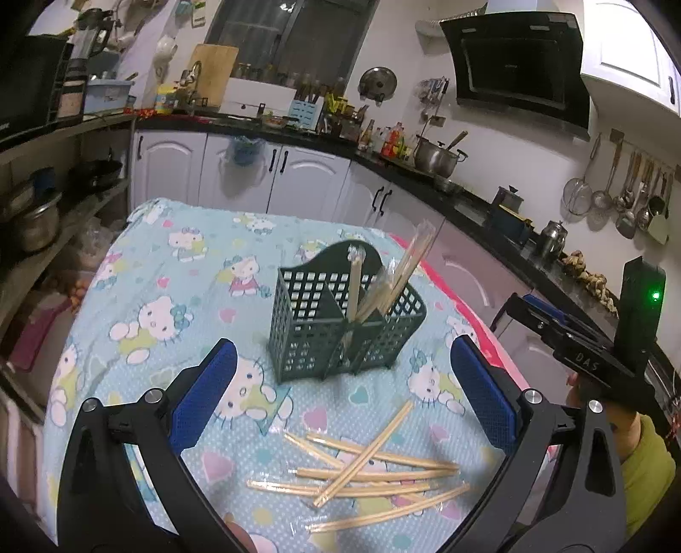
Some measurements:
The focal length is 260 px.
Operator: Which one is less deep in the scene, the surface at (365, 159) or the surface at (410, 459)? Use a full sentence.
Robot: Between the surface at (365, 159) and the surface at (410, 459), the lens is nearest to the surface at (410, 459).
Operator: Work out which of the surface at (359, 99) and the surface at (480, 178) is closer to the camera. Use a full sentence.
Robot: Of the surface at (359, 99) and the surface at (480, 178), the lower depth value goes to the surface at (480, 178).
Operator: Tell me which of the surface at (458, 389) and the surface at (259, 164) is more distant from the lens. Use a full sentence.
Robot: Depth comparison of the surface at (458, 389) and the surface at (259, 164): the farther is the surface at (259, 164).
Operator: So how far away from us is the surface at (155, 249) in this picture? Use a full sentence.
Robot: The photo places the surface at (155, 249) at a depth of 0.42m.
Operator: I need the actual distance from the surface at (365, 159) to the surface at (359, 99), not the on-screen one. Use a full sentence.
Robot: The distance of the surface at (365, 159) from the surface at (359, 99) is about 0.84m.
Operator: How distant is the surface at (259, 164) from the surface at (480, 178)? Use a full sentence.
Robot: distance from the surface at (480, 178) to the surface at (259, 164) is roughly 1.22m
